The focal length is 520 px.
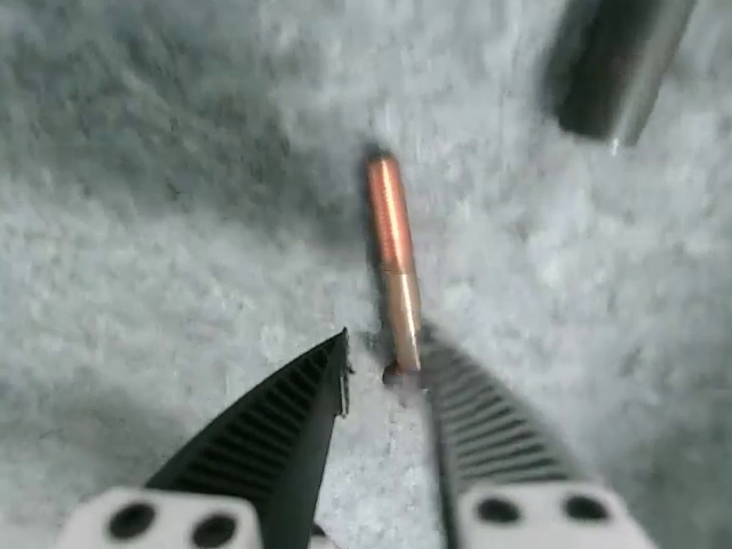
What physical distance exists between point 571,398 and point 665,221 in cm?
6.2

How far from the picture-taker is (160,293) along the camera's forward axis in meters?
0.157

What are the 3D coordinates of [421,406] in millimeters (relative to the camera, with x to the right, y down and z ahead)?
(18, 43, 170)

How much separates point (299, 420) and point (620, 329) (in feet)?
0.337

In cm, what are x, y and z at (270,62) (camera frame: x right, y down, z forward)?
(-2.4, -5.3, 12.9)

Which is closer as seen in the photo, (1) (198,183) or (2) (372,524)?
(1) (198,183)

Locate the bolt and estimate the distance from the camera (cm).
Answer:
[395, 263], 14.2 cm

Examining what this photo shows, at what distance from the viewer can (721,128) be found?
0.423ft

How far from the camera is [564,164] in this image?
13.5cm

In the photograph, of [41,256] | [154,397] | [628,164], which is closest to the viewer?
[628,164]

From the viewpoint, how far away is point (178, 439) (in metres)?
0.182

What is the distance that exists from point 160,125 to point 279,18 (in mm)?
42

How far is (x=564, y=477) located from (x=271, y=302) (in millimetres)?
100

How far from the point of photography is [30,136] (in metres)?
0.139

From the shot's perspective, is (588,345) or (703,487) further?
(703,487)

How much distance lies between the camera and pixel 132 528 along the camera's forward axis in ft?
0.236

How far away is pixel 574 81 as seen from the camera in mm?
122

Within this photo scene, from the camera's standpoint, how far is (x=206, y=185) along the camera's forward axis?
143 millimetres
